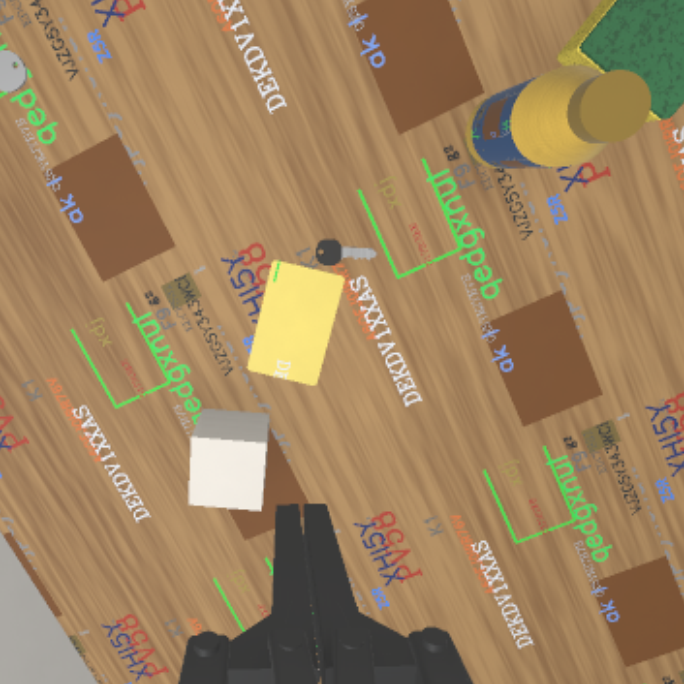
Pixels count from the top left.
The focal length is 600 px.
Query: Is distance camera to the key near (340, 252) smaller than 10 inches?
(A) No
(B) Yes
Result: A
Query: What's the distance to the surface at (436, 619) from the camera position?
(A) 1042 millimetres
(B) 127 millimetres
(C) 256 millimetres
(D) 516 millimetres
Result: D
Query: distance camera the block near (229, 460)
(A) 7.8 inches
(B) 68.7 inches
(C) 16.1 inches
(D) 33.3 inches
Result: C
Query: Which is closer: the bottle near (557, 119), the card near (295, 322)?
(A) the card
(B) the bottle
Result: B
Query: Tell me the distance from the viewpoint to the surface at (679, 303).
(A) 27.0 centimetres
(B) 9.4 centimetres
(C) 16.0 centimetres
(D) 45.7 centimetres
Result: D
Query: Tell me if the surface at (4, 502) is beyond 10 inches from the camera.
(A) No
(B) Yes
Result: B
